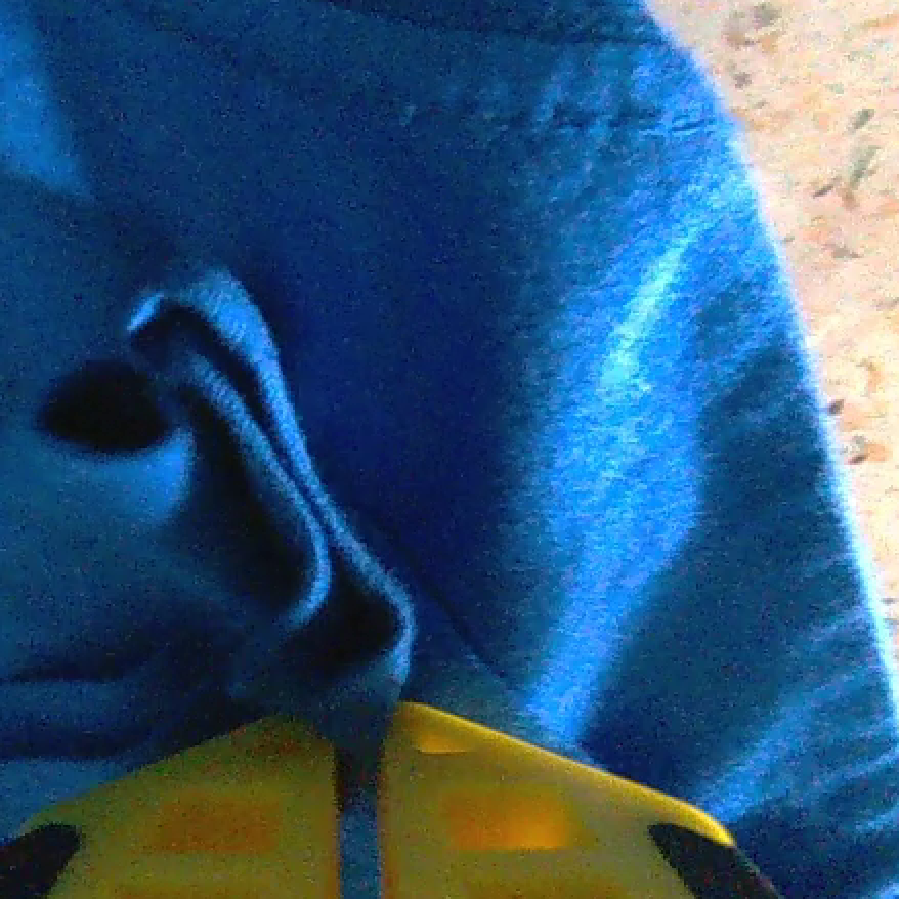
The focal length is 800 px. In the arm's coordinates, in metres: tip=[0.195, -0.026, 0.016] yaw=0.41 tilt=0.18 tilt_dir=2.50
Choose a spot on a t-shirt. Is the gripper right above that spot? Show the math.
T-shirt: pixel (283, 541)
Where the gripper would land: (359, 742)
Gap right in the picture ≈ -0.007 m
Gap up in the picture ≈ 0.026 m
Picture right, in the arm's axes = (cos(yaw), sin(yaw)) = (cos(0.41), sin(0.41)) = (0.917, 0.399)
Picture up, in the arm's axes = (-sin(yaw), cos(yaw)) = (-0.399, 0.917)
Move = gap right * picture right + gap up * picture up = -0.007 * (0.917, 0.399) + 0.026 * (-0.399, 0.917) = (-0.017, 0.021) m
New position = tip + move = (0.195, -0.026) + (-0.017, 0.021) = (0.178, -0.005) m
Distance to move = sqrt((-0.017)^2 + 0.021^2) = 0.027 m
Lined up (within 0.02 m)? 0.027 >= 0.02, so no
